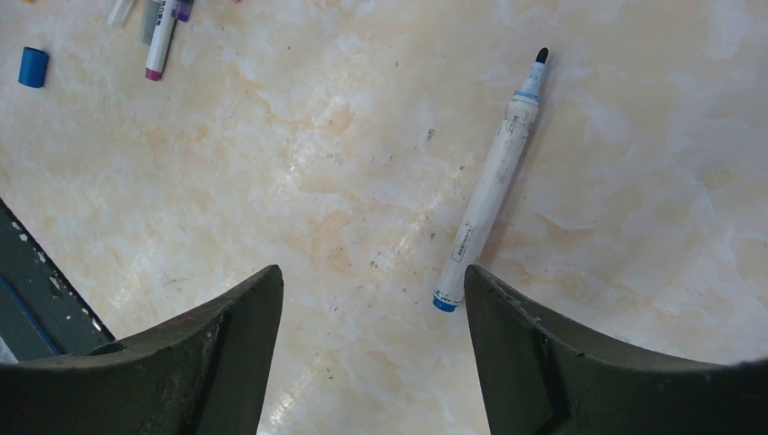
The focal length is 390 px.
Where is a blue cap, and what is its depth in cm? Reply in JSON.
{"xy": [35, 56], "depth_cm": 33.2}
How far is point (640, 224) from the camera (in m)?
0.182
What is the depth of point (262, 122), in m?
0.259
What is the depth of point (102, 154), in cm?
32.5
